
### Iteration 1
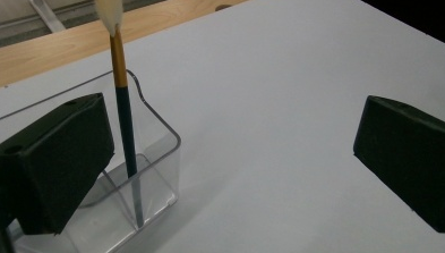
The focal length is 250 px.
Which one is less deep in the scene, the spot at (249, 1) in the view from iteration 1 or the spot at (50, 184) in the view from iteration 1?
The spot at (50, 184) in the view from iteration 1.
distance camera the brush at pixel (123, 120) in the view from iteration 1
Roughly 6.1 inches.

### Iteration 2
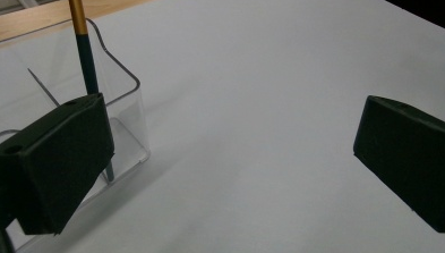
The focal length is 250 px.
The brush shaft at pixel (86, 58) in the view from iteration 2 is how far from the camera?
Roughly 6.1 inches.
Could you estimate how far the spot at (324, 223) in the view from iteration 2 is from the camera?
Roughly 7.9 inches.
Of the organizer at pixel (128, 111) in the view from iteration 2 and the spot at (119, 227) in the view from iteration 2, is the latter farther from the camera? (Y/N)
Y.
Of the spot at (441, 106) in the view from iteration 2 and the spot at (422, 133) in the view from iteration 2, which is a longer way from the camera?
The spot at (441, 106) in the view from iteration 2.
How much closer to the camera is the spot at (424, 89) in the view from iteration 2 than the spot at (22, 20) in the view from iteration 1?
36.3 inches.
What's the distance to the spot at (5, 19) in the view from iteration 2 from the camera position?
Roughly 12.4 inches.
